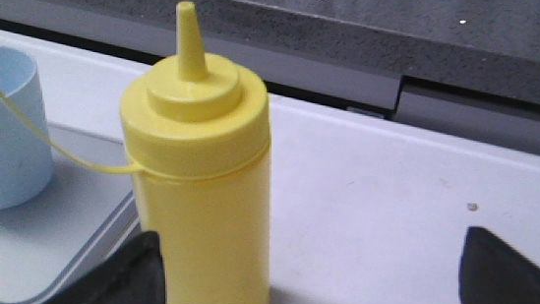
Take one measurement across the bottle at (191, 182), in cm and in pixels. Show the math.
Physical size ≈ 5.7 cm
Opposite edges: (134, 185), (269, 178)
Size in pixels = √((269 - 134)² + (185 - 178)²) = 135 px
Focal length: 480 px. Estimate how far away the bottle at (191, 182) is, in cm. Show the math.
Distance from the camera = focal length · physical size / size in pixels = 480 · 5.7 / 135 = 20.3 cm
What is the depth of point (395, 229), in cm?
36.8
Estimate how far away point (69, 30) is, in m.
0.561
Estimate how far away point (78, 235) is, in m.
0.301
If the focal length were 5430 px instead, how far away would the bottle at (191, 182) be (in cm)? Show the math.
Distance from the camera = focal length · physical size / size in pixels = 5430 · 5.7 / 135 = 229.3 cm
